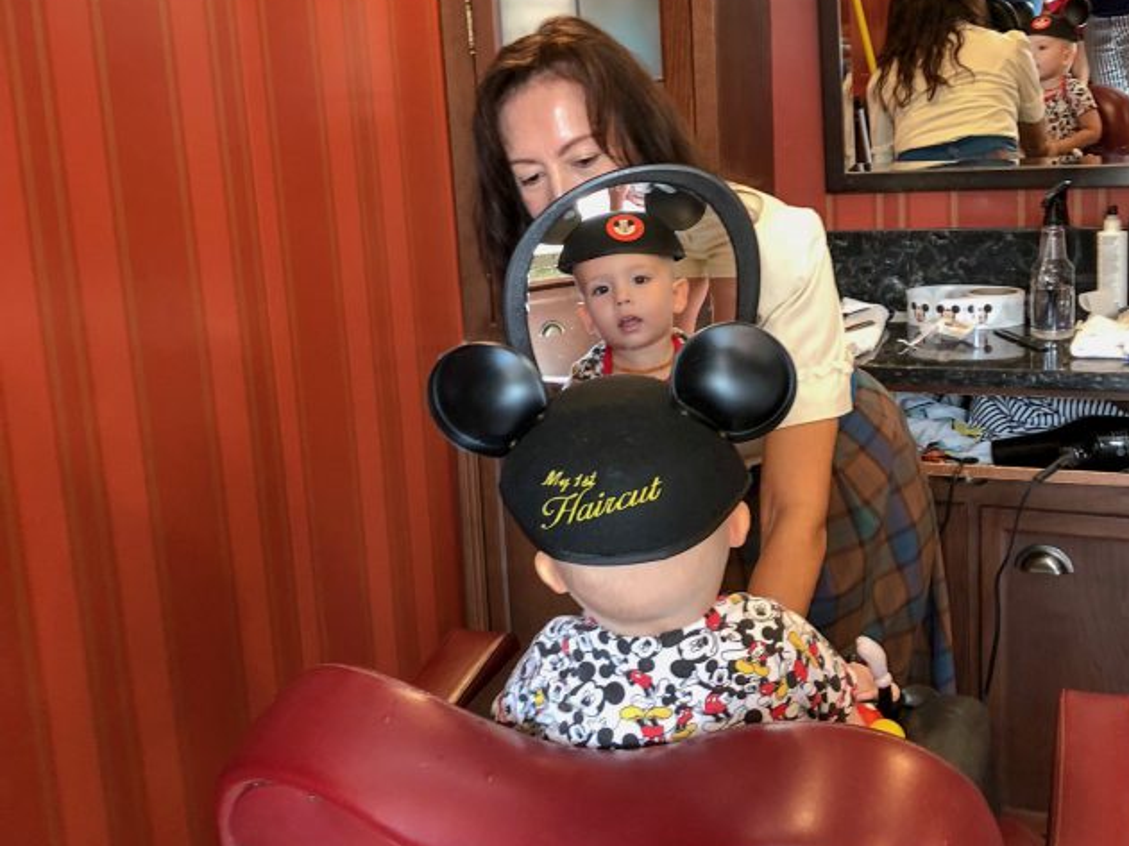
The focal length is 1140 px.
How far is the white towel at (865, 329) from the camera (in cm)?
218.8
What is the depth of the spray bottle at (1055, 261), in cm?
214.5
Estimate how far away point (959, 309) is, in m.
2.19
